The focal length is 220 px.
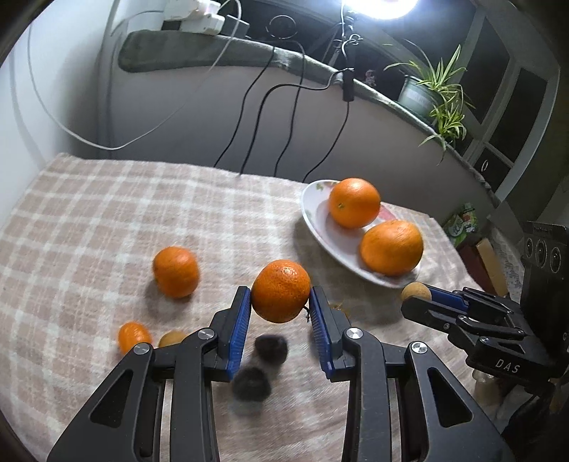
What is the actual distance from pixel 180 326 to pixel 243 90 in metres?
0.383

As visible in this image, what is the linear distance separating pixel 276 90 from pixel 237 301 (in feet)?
1.265

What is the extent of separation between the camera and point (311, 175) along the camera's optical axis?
1.623ft

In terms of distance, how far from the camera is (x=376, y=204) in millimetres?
255

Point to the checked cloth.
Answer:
(89, 220)

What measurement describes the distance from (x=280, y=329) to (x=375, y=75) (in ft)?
4.170

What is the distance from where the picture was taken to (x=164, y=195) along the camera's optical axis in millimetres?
220

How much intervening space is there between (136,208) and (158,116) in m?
0.256

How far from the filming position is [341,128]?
1.353 feet

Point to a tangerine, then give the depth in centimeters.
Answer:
(281, 291), 11.1 centimeters

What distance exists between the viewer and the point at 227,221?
0.746ft

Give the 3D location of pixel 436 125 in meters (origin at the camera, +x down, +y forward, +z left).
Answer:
(-0.315, 0.445, -0.445)

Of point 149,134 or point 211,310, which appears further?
point 149,134

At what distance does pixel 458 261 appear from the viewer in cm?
36.3

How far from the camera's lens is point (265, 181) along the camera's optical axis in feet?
1.013

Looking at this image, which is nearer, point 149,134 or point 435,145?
point 149,134

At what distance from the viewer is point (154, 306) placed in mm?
141

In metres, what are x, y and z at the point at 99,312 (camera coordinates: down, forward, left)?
(0.057, 0.115, 0.136)

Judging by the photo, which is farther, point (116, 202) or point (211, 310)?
point (116, 202)
